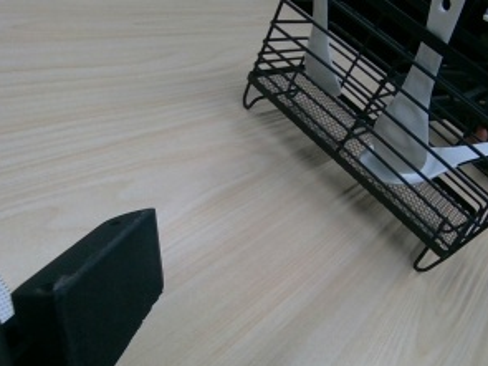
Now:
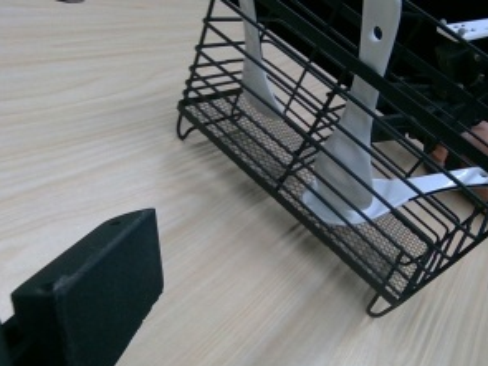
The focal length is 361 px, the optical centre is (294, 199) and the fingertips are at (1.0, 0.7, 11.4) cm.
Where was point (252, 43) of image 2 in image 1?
[320, 15]
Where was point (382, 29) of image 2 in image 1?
[451, 1]
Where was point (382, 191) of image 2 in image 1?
[438, 153]
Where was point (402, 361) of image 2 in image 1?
[446, 310]
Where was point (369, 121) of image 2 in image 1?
[430, 85]
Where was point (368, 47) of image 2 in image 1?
[435, 17]
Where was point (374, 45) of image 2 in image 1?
[442, 15]
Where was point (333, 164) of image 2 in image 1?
[394, 126]
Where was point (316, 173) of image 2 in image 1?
[377, 134]
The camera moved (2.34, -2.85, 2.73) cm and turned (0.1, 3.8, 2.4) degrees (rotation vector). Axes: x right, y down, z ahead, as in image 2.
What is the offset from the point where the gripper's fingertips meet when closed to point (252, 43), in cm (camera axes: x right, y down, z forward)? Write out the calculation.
Match in image 1: (320, 15)
Lens distortion: small
Corrected for the turn = (320, 15) rotated by (-0.1, -3.8, -2.4) degrees = (288, 16)
Parallax in x = 288 - 252 = 36 px
Pixels from centre = 288 - 294 = -6 px
Depth = (focal length · move right - pixels from centre · move ahead) / parallax = (361 · 2.34 - (-6) · 2.73) / 36 = (844.74 - (-16.38)) / 36 = 861.12 / 36 = 23.9 cm
Right of the camera = (x - centre x) · depth / focal length = (252 - 294) · 23.9 / 361 = -2.8 cm
Down from the camera = (y - centre y) · depth / focal length = (43 - 199) · 23.9 / 361 = -10.3 cm
From the fingertips = (right, down, depth) - fingertips = (-2.8, -10.3, 23.9) - (1.0, 0.7, 11.4) = (-3.8, -11.0, 12.5) cm
Is that point where the fingertips would close? no
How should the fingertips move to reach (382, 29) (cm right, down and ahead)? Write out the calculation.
Match in image 1: (451, 1)
Lens distortion: small
Corrected for the turn = (451, 1) rotated by (-0.1, -3.8, -2.4) degrees = (415, 1)
Parallax in x = 415 - 382 = 33 px
Pixels from centre = 415 - 294 = 121 px
Depth = (focal length · move right - pixels from centre · move ahead) / parallax = (361 · 2.34 - 121 · 2.73) / 33 = (844.74 - 330.33) / 33 = 514.41 / 33 = 15.6 cm
Right of the camera = (x - centre x) · depth / focal length = (382 - 294) · 15.6 / 361 = 3.8 cm
Down from the camera = (y - centre y) · depth / focal length = (29 - 199) · 15.6 / 361 = -7.3 cm
From the fingertips = (right, down, depth) - fingertips = (3.8, -7.3, 15.6) - (1.0, 0.7, 11.4) = (2.8, -8.0, 4.2) cm
Is that point where the fingertips would close? no
